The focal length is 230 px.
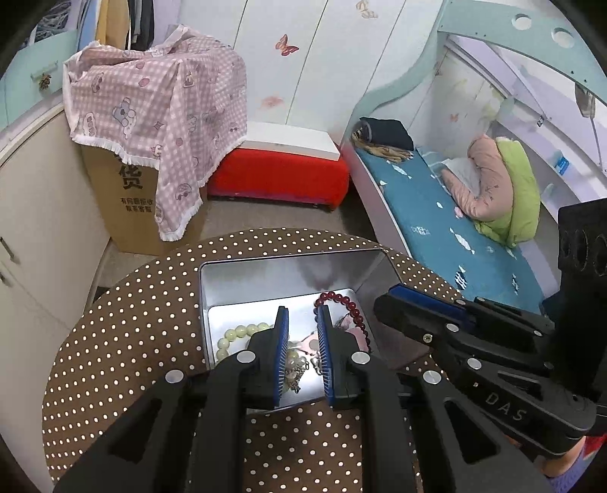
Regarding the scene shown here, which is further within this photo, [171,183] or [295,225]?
[295,225]

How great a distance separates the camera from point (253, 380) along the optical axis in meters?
0.071

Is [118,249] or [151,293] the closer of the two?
[151,293]

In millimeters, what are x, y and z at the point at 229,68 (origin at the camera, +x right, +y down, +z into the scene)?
(-318, -788, 727)

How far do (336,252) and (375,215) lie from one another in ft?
3.067

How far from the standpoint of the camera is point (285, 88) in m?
1.098

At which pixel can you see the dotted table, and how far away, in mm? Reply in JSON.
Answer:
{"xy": [125, 341], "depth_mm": 145}

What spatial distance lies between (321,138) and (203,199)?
74.9 centimetres

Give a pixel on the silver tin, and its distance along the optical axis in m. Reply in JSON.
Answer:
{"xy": [287, 271], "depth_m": 0.173}

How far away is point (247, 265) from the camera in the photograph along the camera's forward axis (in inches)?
5.96

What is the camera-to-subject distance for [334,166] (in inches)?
46.48

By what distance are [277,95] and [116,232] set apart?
112.5 cm

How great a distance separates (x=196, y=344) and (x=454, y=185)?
1.507 m

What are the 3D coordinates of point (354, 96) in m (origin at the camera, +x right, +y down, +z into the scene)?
(0.307, -0.959, 1.173)

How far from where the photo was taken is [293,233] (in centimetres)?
26.9

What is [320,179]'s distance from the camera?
124.2 cm

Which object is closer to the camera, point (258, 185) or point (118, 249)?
point (118, 249)

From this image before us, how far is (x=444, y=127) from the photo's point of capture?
1.325m

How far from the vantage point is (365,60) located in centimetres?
97.4
